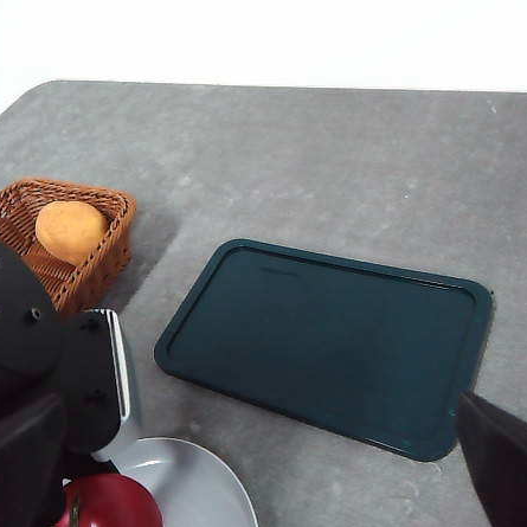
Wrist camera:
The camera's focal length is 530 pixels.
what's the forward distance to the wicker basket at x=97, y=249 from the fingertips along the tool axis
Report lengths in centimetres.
39.2
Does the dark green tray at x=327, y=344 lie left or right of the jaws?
right
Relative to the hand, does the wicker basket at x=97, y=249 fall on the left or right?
left
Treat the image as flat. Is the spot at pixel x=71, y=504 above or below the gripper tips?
Below.
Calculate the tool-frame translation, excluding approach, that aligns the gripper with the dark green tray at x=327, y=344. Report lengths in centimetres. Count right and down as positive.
[5.8, 14.2]
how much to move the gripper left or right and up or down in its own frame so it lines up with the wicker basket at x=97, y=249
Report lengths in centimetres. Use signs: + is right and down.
[-15.7, 8.6]
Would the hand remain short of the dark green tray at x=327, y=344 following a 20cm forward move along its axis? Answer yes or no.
Yes.
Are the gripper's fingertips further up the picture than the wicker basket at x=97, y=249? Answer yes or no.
No.
